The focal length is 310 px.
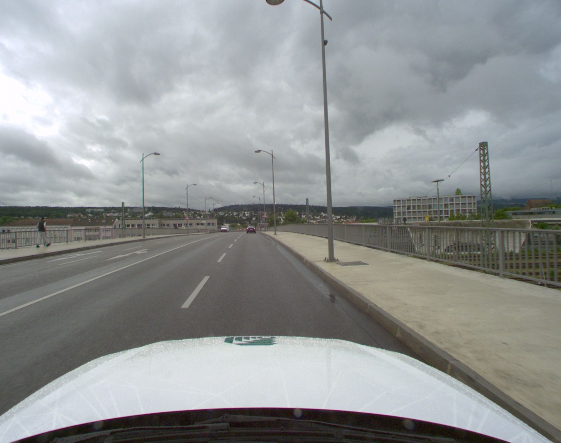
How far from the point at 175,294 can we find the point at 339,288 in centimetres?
352

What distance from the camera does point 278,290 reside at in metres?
7.24

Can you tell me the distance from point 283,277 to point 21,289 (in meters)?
6.55

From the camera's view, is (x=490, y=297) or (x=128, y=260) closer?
(x=490, y=297)

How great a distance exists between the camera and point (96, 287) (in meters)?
7.19

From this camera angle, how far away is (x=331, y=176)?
33.2 feet

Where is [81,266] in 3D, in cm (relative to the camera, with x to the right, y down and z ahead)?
(-715, 159, 1045)

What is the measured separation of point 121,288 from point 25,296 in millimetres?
1934

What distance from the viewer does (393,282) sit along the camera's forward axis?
23.4ft

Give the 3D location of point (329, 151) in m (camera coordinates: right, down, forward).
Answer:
(1.50, -2.19, 10.17)

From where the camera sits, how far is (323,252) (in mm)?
12856

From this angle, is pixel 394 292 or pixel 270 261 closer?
pixel 394 292

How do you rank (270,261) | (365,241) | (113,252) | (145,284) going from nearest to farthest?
(145,284), (270,261), (365,241), (113,252)

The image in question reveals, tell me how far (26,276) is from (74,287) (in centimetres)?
315

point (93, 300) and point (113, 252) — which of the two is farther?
point (113, 252)

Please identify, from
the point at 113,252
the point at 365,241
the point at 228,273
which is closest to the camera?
the point at 228,273

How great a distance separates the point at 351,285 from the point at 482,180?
22279mm

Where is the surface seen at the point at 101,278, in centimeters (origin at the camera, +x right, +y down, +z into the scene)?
(-502, 158, 822)

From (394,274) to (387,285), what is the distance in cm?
122

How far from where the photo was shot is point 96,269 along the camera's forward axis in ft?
31.6

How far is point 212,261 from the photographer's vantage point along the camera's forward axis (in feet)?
38.0

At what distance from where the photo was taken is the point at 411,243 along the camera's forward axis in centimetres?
1015

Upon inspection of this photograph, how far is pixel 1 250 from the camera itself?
14842 mm
